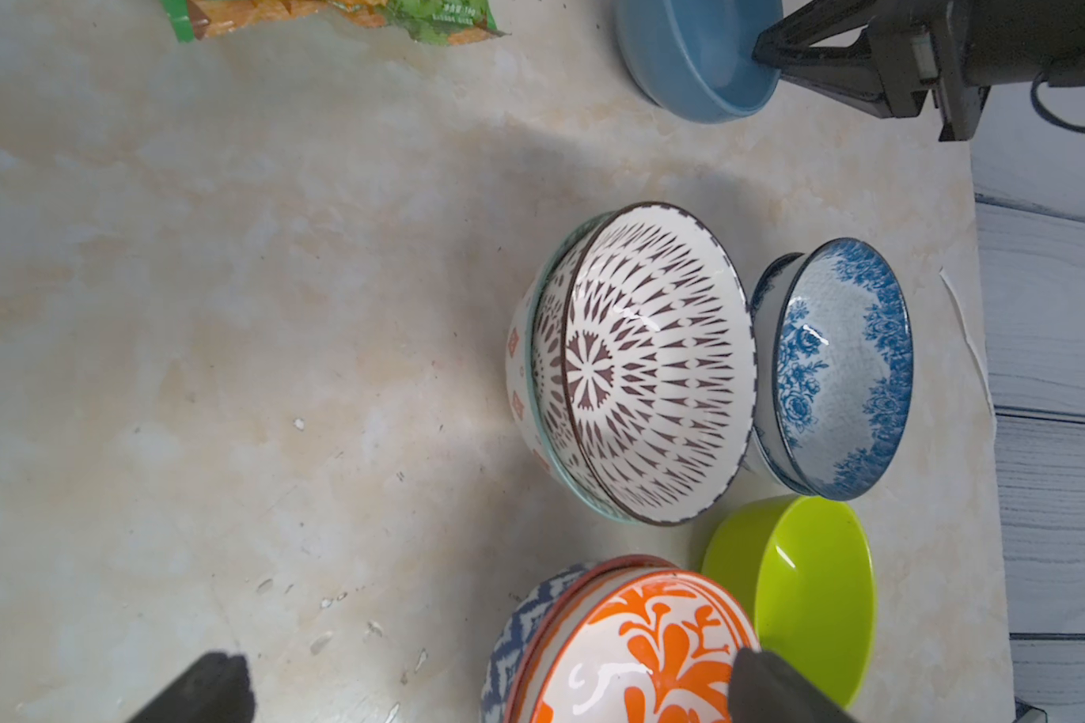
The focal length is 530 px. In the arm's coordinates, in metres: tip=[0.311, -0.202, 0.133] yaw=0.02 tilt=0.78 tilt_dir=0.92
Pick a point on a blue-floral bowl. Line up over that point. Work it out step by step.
Blue-floral bowl: pixel (847, 363)
Where the gripper would land: (299, 536)
Offset right in the image ≈ 0.275 m
Offset up in the image ≈ 0.068 m
Image right, in the arm's axes = (cos(yaw), sin(yaw)) = (cos(0.02), sin(0.02)) = (1.000, 0.020)
Image up, in the arm's axes = (-sin(yaw), cos(yaw)) = (-0.020, 1.000)
Move = offset right * image right + offset up * image up = 0.275 * (1.000, 0.020) + 0.068 * (-0.020, 1.000) = (0.274, 0.074) m
Target = tip + move = (0.311, -0.202) + (0.274, 0.074) = (0.585, -0.128) m
Distance to move = sqrt(0.274^2 + 0.074^2) = 0.284 m
Lined up already (within 0.02 m)? 0.284 >= 0.02, so no
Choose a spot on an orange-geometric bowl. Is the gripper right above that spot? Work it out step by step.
Orange-geometric bowl: pixel (515, 363)
Where the gripper would land: (299, 536)
Offset right in the image ≈ 0.066 m
Offset up in the image ≈ 0.059 m
Image right, in the arm's axes = (cos(yaw), sin(yaw)) = (cos(0.02), sin(0.02)) = (1.000, 0.020)
Image up, in the arm's axes = (-sin(yaw), cos(yaw)) = (-0.020, 1.000)
Move = offset right * image right + offset up * image up = 0.066 * (1.000, 0.020) + 0.059 * (-0.020, 1.000) = (0.065, 0.060) m
Target = tip + move = (0.311, -0.202) + (0.065, 0.060) = (0.376, -0.142) m
Distance to move = sqrt(0.065^2 + 0.060^2) = 0.088 m
Lined up (within 0.02 m)? 0.088 >= 0.02, so no
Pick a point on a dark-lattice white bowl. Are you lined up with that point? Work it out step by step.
Dark-lattice white bowl: pixel (658, 363)
Where the gripper would land: (299, 536)
Offset right in the image ≈ 0.154 m
Offset up in the image ≈ 0.064 m
Image right, in the arm's axes = (cos(yaw), sin(yaw)) = (cos(0.02), sin(0.02)) = (1.000, 0.020)
Image up, in the arm's axes = (-sin(yaw), cos(yaw)) = (-0.020, 1.000)
Move = offset right * image right + offset up * image up = 0.154 * (1.000, 0.020) + 0.064 * (-0.020, 1.000) = (0.153, 0.067) m
Target = tip + move = (0.311, -0.202) + (0.153, 0.067) = (0.464, -0.135) m
Distance to move = sqrt(0.153^2 + 0.067^2) = 0.167 m
Lined up (within 0.02 m)? 0.167 >= 0.02, so no
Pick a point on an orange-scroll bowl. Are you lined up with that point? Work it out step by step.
Orange-scroll bowl: pixel (630, 683)
Where the gripper would land: (299, 536)
Offset right in the image ≈ 0.137 m
Offset up in the image ≈ -0.068 m
Image right, in the arm's axes = (cos(yaw), sin(yaw)) = (cos(0.02), sin(0.02)) = (1.000, 0.020)
Image up, in the arm's axes = (-sin(yaw), cos(yaw)) = (-0.020, 1.000)
Move = offset right * image right + offset up * image up = 0.137 * (1.000, 0.020) + (-0.068) * (-0.020, 1.000) = (0.138, -0.065) m
Target = tip + move = (0.311, -0.202) + (0.138, -0.065) = (0.449, -0.267) m
Distance to move = sqrt(0.138^2 + (-0.065)^2) = 0.153 m
Lined up (within 0.02 m)? 0.153 >= 0.02, so no
